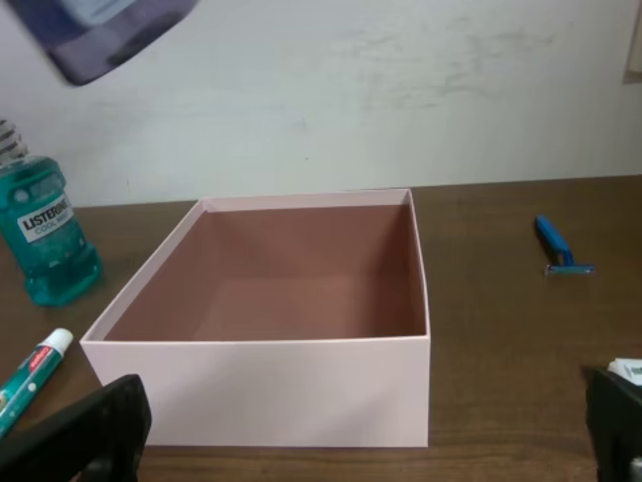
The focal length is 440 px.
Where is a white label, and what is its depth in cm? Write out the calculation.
Position in the image: (46, 220)
Edges: (23, 231), (71, 206)
Span in the image = sqrt((71 - 23)^2 + (231 - 206)^2) = 54 px
Real span: about 4.8 cm
Distance from the camera = focal length * real span / span in the image = 440 * 4.8 / 54 = 39.1 cm
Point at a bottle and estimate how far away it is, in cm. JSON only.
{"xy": [19, 194], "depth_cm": 38.2}
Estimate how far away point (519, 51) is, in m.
0.534
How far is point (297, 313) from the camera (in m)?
0.393
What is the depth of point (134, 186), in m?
0.637
